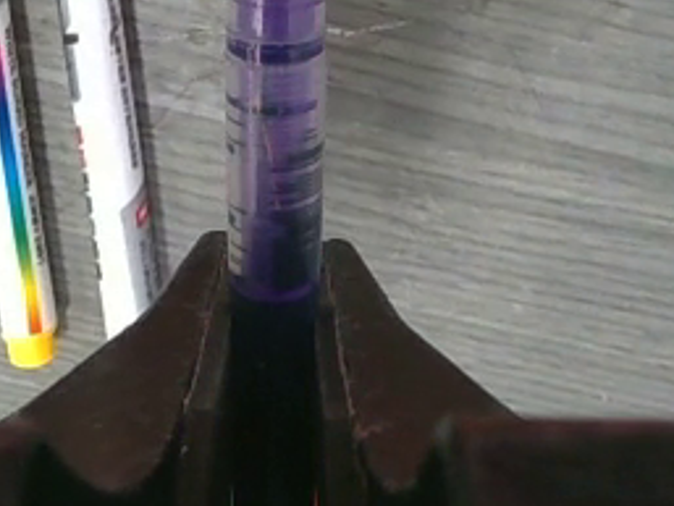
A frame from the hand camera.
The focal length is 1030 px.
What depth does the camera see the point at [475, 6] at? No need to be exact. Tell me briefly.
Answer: About 17 cm from the camera.
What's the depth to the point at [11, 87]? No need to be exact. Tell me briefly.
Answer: Approximately 17 cm.
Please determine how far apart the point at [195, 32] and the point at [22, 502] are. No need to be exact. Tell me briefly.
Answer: Somewhere around 14 cm.
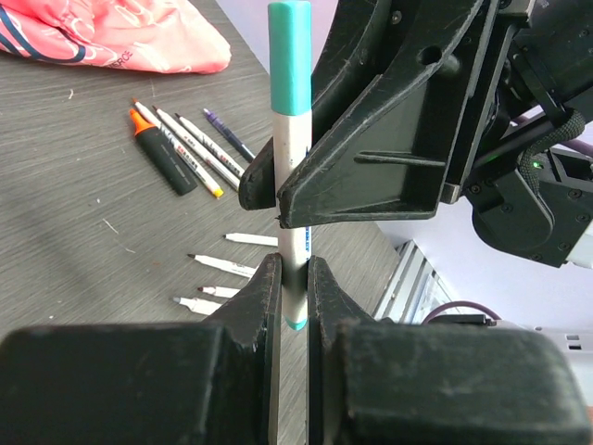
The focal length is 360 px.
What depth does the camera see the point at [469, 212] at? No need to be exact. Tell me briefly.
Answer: About 61 cm from the camera.
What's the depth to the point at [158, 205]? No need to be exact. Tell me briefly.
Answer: Approximately 35 cm.
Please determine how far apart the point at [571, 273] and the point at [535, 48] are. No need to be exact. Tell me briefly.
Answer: Somewhere around 52 cm.
